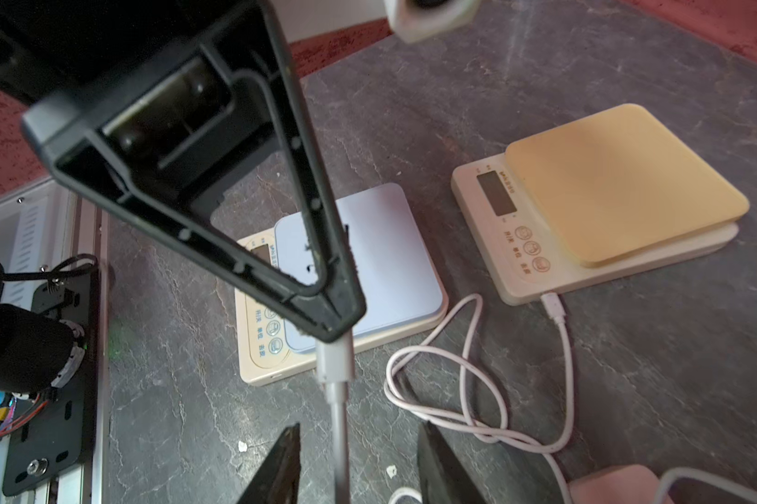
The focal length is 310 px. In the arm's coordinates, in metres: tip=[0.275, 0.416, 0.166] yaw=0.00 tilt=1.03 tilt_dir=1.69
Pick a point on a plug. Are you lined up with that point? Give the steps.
Plug: pixel (334, 355)
Going straight down, the gripper lands at: (354, 447)
Offset right in the picture ≈ -0.001 m
Offset up in the picture ≈ 0.018 m
Picture right, in the arm's axes = (cos(yaw), sin(yaw)) = (cos(0.00), sin(0.00)) = (1.000, 0.000)
Picture up, in the arm's axes = (-sin(yaw), cos(yaw)) = (0.000, 1.000)
Move = offset right × picture right + offset up × picture up = -0.001 × (1.000, 0.000) + 0.018 × (0.000, 1.000) = (-0.001, 0.018) m
Target = tip + move = (0.275, 0.416) + (-0.001, 0.018) = (0.274, 0.434) m
Length of the move = √((-0.001)² + 0.018²) = 0.018 m
Lined up (within 0.02 m)? 0.018 < 0.02, so yes
